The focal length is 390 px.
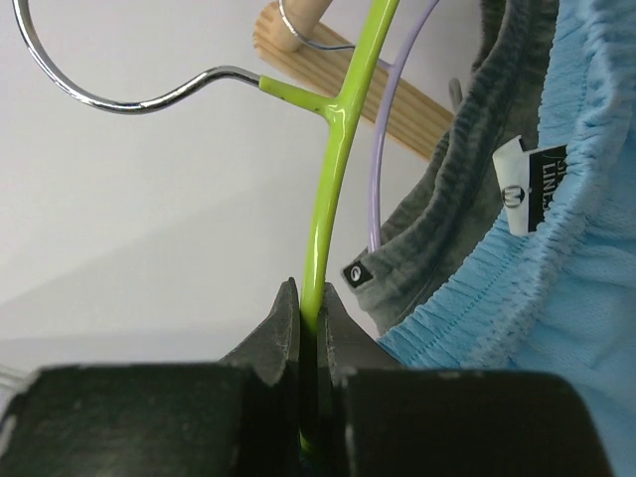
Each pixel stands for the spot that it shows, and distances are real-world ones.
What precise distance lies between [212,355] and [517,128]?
2.034 feet

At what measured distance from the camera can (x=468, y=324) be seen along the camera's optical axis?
6.61 inches

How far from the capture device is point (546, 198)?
0.572 ft

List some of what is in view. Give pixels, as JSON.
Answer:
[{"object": "hanger", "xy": [336, 159]}]

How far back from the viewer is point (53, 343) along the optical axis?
0.71 metres

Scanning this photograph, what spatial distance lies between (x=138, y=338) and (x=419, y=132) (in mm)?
599

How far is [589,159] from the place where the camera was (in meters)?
0.16

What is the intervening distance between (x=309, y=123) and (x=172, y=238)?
0.26 m

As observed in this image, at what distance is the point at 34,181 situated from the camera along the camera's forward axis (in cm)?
51.0

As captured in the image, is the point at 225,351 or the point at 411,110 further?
the point at 225,351

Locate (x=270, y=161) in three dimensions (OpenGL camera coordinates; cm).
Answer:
(-5.6, 9.6, -47.8)

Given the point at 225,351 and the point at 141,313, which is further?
the point at 225,351

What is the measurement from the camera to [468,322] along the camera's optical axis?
0.17m

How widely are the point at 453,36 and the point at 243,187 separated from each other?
11.46 inches

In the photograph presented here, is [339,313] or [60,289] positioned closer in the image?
[339,313]

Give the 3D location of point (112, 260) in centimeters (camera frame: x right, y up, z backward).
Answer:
(-30.8, -3.2, -58.4)

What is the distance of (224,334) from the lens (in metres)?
0.67

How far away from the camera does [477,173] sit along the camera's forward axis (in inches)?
9.84
